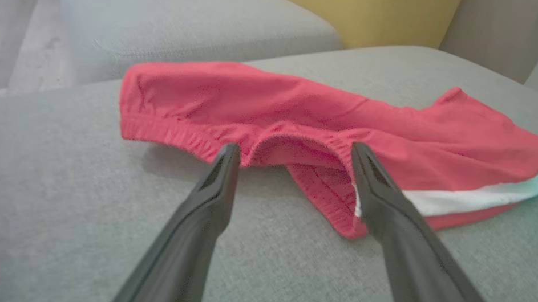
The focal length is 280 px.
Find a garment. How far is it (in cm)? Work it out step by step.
Location: (469, 164)
Opposite edges: (335, 229), (350, 93)
Size in the image = sqrt((350 - 335)**2 + (229 - 93)**2) = 137 px
True size ~ 9.0 cm
Depth = focal length * true size / size in the image = 280 * 9.0 / 137 = 18.4 cm
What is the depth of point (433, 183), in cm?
18.2
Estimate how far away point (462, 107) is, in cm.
30.1
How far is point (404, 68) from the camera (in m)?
0.415
